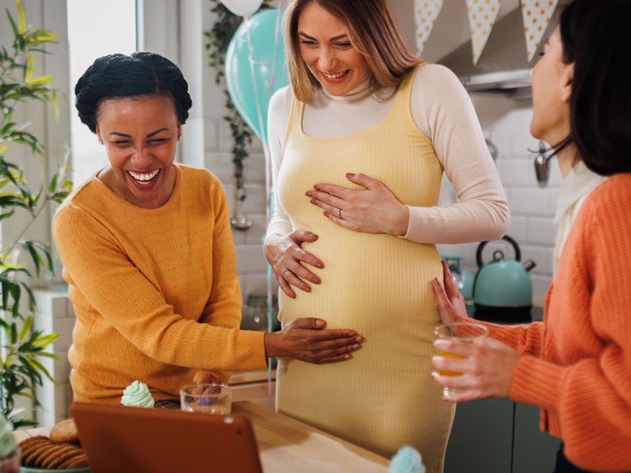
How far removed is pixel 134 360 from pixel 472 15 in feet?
5.69

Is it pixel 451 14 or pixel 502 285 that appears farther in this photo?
pixel 451 14

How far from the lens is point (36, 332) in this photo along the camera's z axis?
8.40 ft

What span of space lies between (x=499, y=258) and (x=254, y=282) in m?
1.14

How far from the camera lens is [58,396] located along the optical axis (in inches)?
113

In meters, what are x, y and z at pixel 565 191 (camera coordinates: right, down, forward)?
(0.35, -0.06, 1.03)

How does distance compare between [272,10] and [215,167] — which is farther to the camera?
[215,167]

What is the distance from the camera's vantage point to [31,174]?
122 inches

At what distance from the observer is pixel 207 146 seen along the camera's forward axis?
332 cm

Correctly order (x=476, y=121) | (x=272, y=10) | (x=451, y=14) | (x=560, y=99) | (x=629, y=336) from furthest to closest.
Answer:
(x=451, y=14) > (x=272, y=10) > (x=476, y=121) > (x=560, y=99) > (x=629, y=336)

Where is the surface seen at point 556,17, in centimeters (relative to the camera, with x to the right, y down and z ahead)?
(88, -80, 269)

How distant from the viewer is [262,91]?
8.65 ft

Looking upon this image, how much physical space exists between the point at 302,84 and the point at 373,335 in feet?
1.85

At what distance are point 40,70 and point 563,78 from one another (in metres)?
2.61

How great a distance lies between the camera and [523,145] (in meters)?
3.21

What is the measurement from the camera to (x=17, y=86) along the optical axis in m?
2.48

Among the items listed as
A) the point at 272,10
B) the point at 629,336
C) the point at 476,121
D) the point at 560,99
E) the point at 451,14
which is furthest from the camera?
the point at 451,14

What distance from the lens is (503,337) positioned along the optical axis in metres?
1.29

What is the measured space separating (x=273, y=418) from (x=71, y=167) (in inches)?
81.1

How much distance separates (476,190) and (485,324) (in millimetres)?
269

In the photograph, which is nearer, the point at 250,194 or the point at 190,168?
the point at 190,168

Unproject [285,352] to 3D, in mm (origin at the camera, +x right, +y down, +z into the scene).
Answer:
(-61, 239, 1481)

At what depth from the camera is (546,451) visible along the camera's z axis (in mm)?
2495
